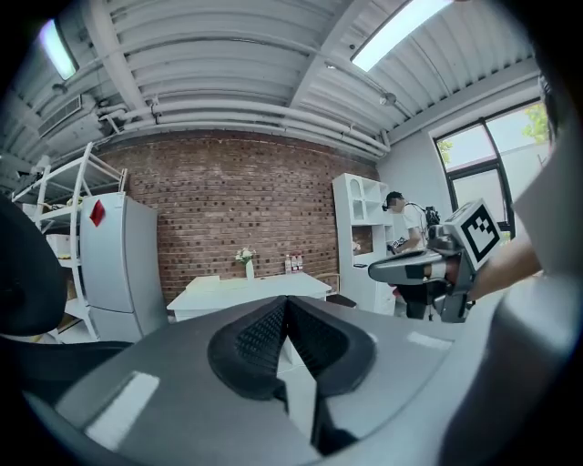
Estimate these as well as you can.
The camera sees the spot at (311, 149) at a depth of 1.84 m.
Measured in 3D, the distance from the spot at (171, 291) to the spot at (311, 149) is 2.53 m.
The camera sees the spot at (178, 238) at a depth of 1.20 m.
The depth of the spot at (383, 221) exceeds that of the spot at (220, 140) by 0.41 m.
Seen from the camera, the spot at (319, 140) lies at a depth of 1.81 m.
Looking through the camera, the spot at (188, 157) is about 1.26 m away.
The spot at (171, 291) lies at roughly 1.13 m from the camera.
From the spot at (319, 140) to the spot at (178, 238) it is 2.23 m.
